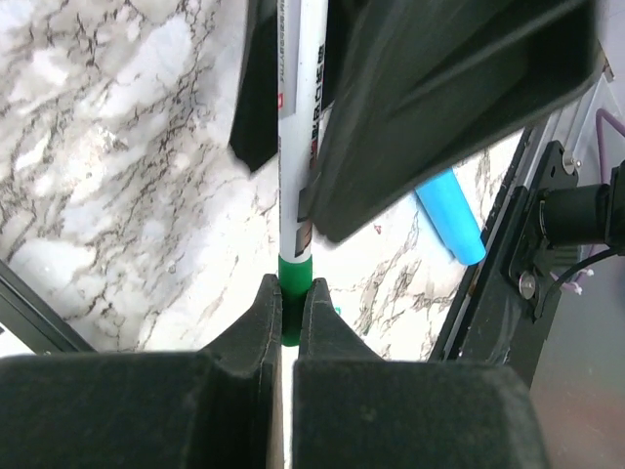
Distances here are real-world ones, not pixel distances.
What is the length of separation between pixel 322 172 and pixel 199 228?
13.5 cm

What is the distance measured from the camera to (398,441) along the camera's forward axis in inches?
1.17

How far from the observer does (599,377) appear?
1.625 feet

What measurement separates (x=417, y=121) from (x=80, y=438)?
0.312 ft

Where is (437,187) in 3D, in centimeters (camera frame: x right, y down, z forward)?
(9.5, -4.1, 29.9)

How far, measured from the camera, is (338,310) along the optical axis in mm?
272

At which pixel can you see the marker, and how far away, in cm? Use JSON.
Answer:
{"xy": [298, 147], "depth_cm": 10.0}

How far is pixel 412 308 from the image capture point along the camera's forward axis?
1.030 ft

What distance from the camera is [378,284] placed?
29.4 cm

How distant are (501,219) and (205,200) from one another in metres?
0.312

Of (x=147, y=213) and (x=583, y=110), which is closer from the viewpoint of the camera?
(x=147, y=213)

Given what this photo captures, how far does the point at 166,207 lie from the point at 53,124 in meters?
0.065

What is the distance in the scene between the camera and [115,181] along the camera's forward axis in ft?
0.645

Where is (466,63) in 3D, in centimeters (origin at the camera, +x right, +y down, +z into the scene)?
(3.7, -4.2, 9.2)

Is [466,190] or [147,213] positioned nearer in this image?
[147,213]

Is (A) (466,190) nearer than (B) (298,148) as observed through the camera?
No

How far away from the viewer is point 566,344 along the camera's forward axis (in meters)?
0.452

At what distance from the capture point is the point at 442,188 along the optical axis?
299 mm
